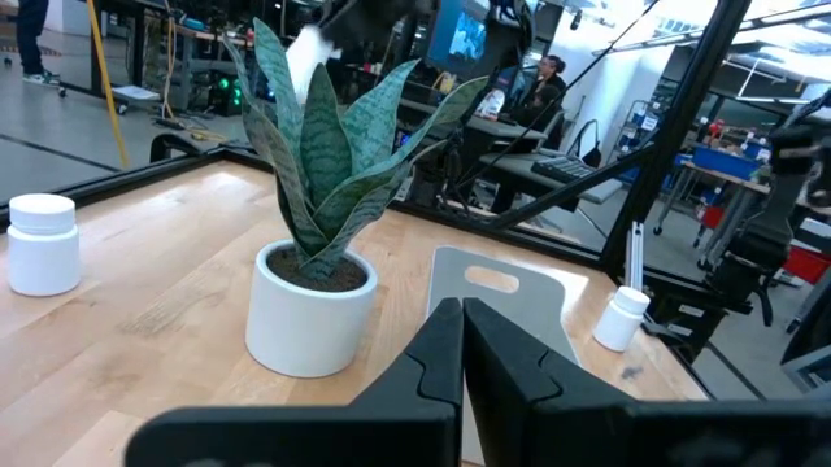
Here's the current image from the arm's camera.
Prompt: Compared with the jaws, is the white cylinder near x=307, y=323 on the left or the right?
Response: Going by the photo, left.

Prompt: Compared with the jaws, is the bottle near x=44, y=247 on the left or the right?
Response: Going by the photo, left.

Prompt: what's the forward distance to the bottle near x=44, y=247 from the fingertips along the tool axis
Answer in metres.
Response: About 0.189 metres, forward only.

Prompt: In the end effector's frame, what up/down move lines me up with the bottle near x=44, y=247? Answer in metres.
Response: You'd move 0.056 metres down.

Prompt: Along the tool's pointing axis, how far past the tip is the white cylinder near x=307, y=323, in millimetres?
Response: 165 millimetres.

